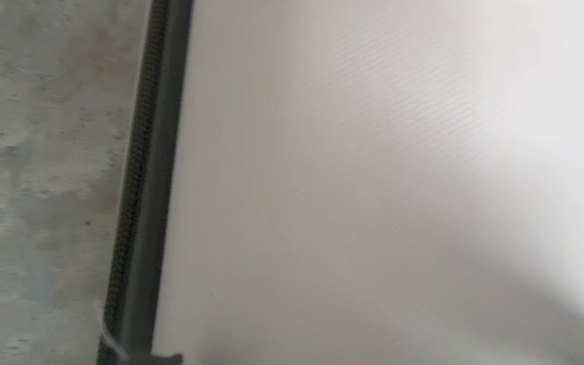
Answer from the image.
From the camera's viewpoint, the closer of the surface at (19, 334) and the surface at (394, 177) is the surface at (394, 177).
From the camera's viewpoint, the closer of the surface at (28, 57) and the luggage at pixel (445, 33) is the luggage at pixel (445, 33).
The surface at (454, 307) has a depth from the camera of 3.3 inches.
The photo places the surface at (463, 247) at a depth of 3.4 inches.
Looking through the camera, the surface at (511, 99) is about 3.7 inches away.
